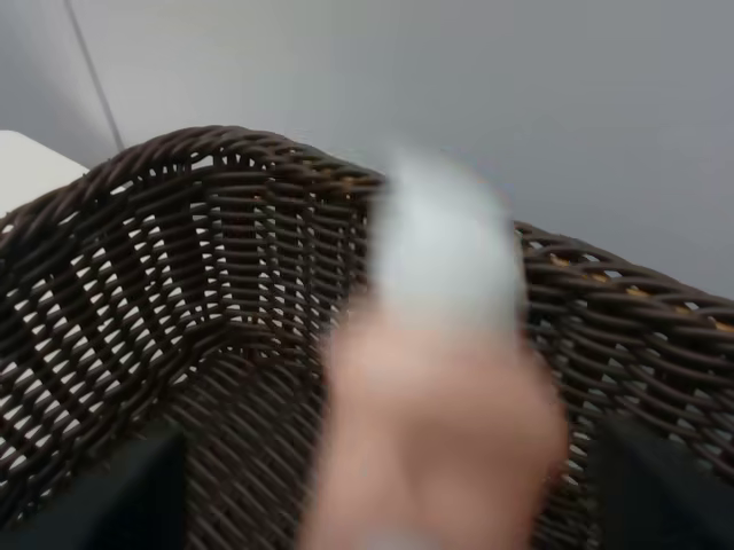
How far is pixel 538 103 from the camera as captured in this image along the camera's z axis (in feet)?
1.059

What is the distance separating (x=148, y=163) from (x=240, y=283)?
7.3 cm

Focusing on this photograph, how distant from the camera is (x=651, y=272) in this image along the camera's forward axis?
0.710 ft

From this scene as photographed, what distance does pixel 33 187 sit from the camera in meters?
0.475

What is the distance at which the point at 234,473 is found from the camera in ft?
0.956

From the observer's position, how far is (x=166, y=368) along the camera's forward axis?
0.325 meters

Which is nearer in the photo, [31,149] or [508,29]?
[508,29]

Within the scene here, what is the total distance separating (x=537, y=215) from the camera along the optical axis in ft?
1.185

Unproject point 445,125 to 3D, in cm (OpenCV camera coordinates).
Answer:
(4.2, -8.0, 35.7)

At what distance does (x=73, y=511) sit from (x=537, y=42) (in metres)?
0.275

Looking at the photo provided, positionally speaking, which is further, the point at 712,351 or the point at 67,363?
the point at 67,363

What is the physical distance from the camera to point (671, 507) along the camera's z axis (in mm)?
107

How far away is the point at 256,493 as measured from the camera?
284mm

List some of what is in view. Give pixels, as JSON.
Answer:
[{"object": "pink squeeze bottle", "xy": [442, 378]}]

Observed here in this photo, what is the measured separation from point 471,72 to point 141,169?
15.8cm

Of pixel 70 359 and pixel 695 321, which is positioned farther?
pixel 70 359

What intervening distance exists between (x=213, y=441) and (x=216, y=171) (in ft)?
0.390

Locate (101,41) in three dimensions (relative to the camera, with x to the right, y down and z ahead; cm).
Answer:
(-17.9, -16.2, 47.4)
